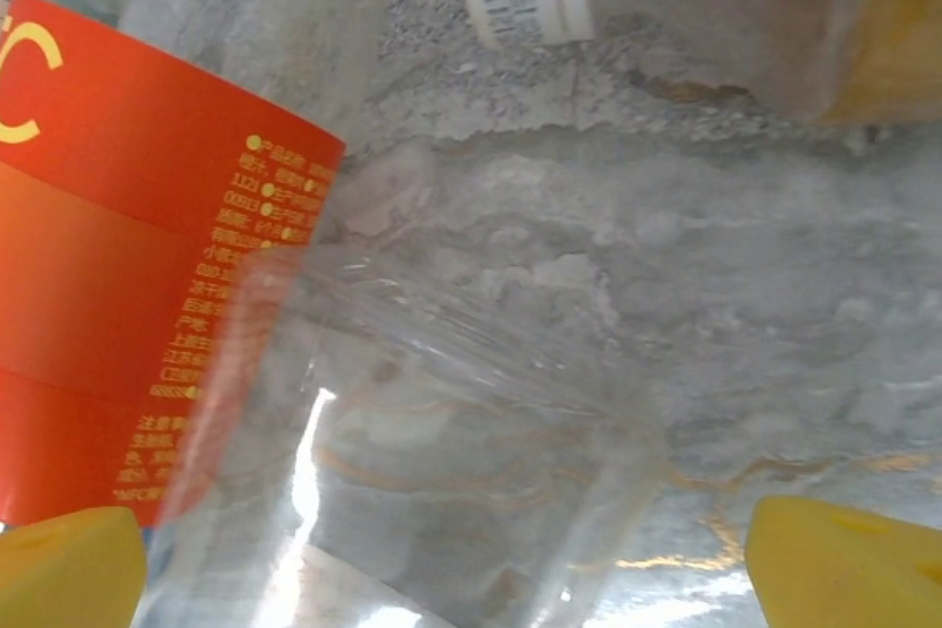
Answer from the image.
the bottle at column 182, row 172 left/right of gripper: left
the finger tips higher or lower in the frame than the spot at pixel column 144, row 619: higher
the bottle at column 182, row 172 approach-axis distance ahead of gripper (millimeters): 18
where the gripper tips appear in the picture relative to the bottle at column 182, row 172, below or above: below
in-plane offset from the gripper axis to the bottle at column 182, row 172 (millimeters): left: 38 / up: 51
